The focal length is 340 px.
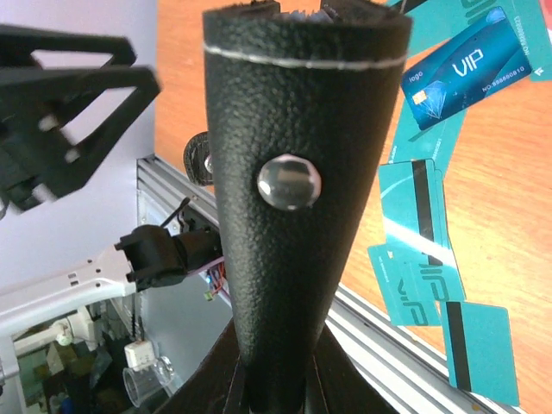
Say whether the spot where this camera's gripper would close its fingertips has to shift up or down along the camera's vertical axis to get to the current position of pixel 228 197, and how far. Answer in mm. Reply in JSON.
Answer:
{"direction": "up", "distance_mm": 35}

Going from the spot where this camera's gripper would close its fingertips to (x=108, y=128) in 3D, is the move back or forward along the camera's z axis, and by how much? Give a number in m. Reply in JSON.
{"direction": "forward", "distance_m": 0.095}

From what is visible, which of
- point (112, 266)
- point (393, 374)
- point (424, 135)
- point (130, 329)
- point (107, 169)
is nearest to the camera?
point (424, 135)

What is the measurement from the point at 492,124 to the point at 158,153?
0.58m

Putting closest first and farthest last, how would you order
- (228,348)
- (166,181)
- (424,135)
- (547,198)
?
1. (228,348)
2. (547,198)
3. (424,135)
4. (166,181)

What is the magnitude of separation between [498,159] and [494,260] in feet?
0.27

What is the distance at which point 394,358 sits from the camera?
0.35 metres

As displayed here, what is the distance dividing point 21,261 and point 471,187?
0.80m

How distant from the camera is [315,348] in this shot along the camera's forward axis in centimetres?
6.8

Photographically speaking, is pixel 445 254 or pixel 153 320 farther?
pixel 153 320

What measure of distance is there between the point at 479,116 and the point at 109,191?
712 millimetres

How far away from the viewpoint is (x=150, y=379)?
839mm

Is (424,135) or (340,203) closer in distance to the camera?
(340,203)

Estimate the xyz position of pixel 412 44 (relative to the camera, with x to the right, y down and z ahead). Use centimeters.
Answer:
(11.8, -13.6, 28.5)

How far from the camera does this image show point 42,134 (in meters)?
0.17

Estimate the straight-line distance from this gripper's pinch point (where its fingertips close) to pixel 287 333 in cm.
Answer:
4.8

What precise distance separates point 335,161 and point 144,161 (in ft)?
2.51

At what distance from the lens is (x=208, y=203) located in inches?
22.65

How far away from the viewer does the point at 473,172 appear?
0.27 metres

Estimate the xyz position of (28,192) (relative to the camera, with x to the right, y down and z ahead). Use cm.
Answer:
(-13.1, -0.6, 17.9)

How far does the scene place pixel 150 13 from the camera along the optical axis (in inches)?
25.24

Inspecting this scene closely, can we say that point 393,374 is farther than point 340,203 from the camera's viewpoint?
Yes

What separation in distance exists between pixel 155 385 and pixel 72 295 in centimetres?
53.8

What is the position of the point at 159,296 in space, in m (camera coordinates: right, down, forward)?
(-0.269, 0.218, 0.802)

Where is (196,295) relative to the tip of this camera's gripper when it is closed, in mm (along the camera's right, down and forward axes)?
(-151, 143, 564)

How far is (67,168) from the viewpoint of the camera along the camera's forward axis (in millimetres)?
183

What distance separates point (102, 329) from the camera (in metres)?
1.35
